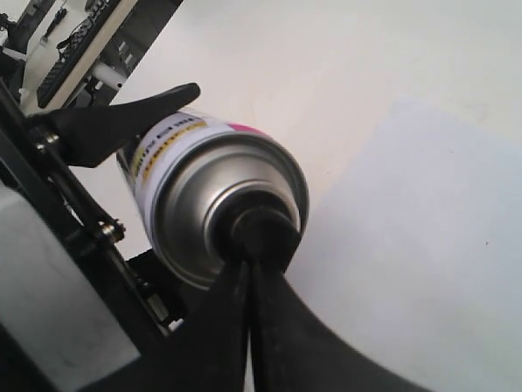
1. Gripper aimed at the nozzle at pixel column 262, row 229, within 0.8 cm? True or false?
false
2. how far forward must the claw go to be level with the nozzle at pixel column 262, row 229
1.6 cm
